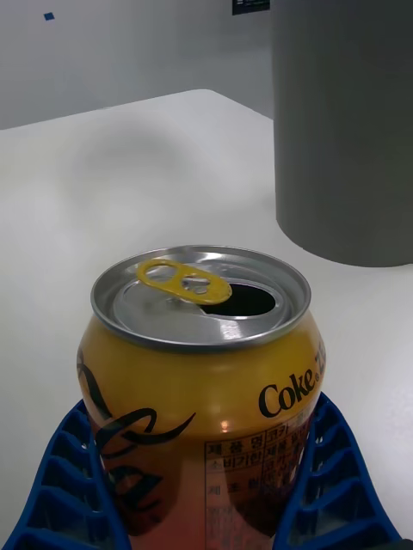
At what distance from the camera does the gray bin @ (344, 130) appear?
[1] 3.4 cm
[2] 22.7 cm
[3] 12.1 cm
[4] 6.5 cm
[2] 22.7 cm
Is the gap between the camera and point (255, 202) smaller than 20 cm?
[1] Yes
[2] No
[2] No
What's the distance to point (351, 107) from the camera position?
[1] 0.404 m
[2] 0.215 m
[2] 0.215 m
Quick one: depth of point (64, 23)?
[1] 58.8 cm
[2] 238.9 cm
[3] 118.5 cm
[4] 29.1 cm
[3] 118.5 cm
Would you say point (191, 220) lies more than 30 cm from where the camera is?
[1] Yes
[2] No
[1] Yes
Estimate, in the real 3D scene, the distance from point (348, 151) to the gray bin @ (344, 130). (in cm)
1.5 cm
